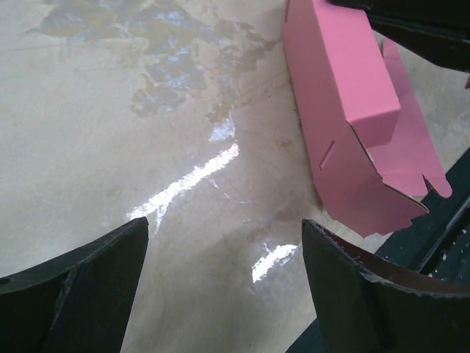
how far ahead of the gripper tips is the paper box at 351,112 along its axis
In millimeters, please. 26
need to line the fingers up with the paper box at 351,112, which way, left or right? right
